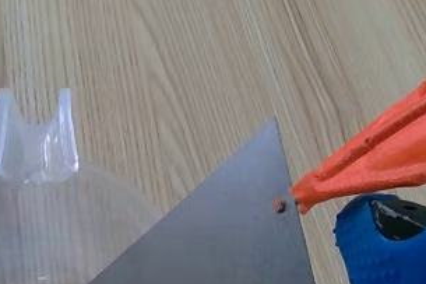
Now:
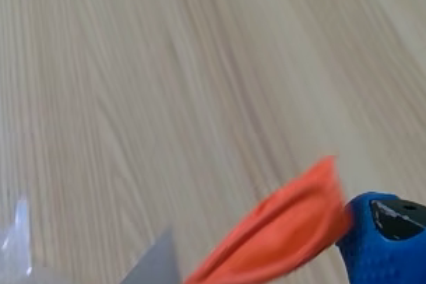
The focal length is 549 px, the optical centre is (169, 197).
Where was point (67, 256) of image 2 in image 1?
[101, 167]
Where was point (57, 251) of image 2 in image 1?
[90, 160]
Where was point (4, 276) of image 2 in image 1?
[46, 172]
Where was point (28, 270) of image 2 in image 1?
[75, 166]
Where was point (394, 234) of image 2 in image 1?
on the gripper
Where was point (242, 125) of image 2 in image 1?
[290, 34]
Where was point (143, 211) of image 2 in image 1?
[182, 122]
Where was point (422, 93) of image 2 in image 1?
out of view
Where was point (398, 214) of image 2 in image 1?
on the gripper
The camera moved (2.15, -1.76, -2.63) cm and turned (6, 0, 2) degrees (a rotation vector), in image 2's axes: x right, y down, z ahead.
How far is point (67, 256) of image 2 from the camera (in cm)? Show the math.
In image 1: (101, 167)
Lens distortion: small
Without the rotation = (101, 167) rotated by (-6, 0, -2) degrees = (101, 227)
Parallax in x = 101 − 67 = 34 px
Pixels from centre = 101 − 169 = -68 px
Depth = (focal length × move right − pixels from centre × move ahead) / parallax = (549 × 2.15 − (-68) × (-2.63)) / 34 = (1180.35 − 178.84) / 34 = 1001.51 / 34 = 29.5 cm
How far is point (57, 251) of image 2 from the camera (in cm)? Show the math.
In image 1: (90, 160)
Lens distortion: small
Without the rotation = (90, 160) rotated by (-6, 0, -2) degrees = (90, 220)
Parallax in x = 90 − 57 = 33 px
Pixels from centre = 90 − 169 = -79 px
Depth = (focal length × move right − pixels from centre × move ahead) / parallax = (549 × 2.15 − (-79) × (-2.63)) / 33 = (1180.35 − 207.77) / 33 = 972.58 / 33 = 29.5 cm
